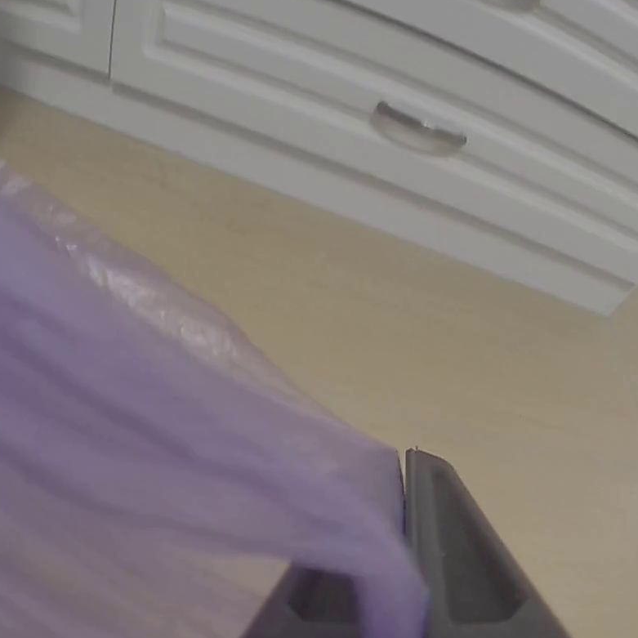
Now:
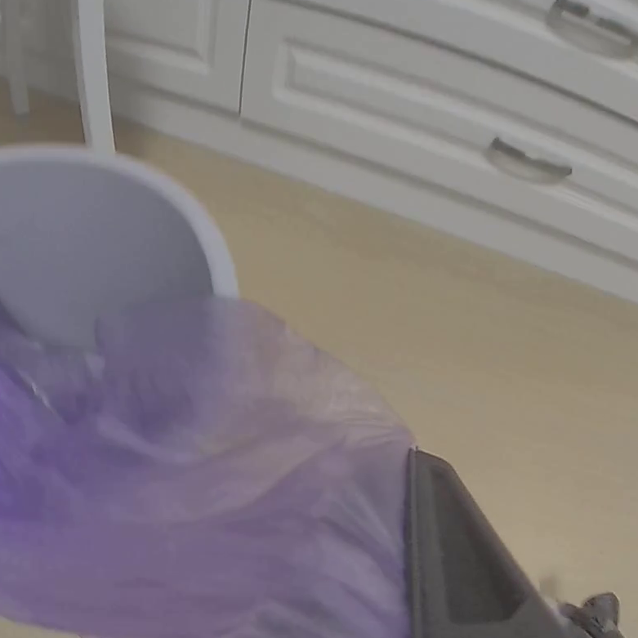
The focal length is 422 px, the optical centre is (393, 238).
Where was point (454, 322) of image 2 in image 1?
[330, 308]
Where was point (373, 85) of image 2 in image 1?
[248, 41]
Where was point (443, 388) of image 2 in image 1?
[309, 383]
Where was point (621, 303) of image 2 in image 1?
[528, 293]
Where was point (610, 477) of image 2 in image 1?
[510, 487]
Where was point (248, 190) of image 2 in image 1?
[115, 161]
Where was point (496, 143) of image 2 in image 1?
[382, 108]
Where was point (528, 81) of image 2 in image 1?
[417, 36]
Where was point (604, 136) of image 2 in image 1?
[502, 101]
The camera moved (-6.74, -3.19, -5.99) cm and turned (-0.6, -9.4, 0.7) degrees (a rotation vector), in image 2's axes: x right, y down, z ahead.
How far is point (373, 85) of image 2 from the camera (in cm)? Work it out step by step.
Same point in image 1: (248, 41)
Lens distortion: too large to triangulate
Estimated depth: about 51.2 cm
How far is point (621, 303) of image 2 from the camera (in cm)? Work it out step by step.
Same point in image 1: (528, 293)
Lens distortion: too large to triangulate
Estimated depth: about 62.1 cm
